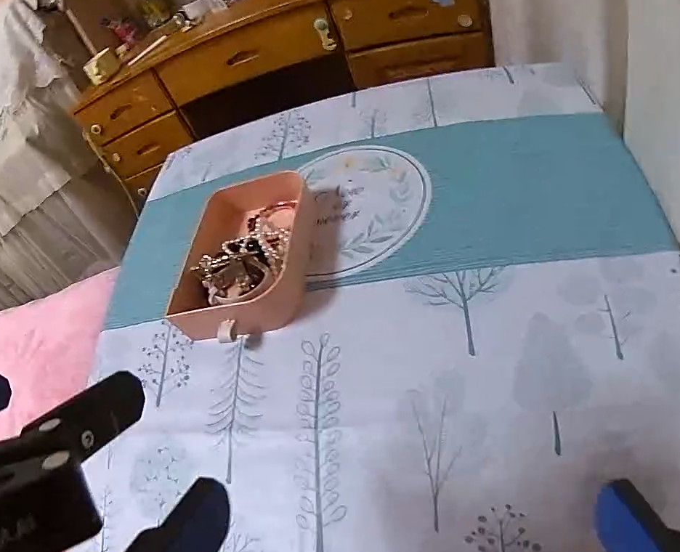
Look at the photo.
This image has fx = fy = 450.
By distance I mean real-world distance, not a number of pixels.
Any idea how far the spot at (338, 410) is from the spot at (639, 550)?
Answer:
Roughly 29.3 cm.
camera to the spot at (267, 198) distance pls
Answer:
Roughly 52.4 cm.
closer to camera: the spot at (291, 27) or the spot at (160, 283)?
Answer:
The spot at (160, 283).
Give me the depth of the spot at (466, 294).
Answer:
Roughly 37.3 cm.
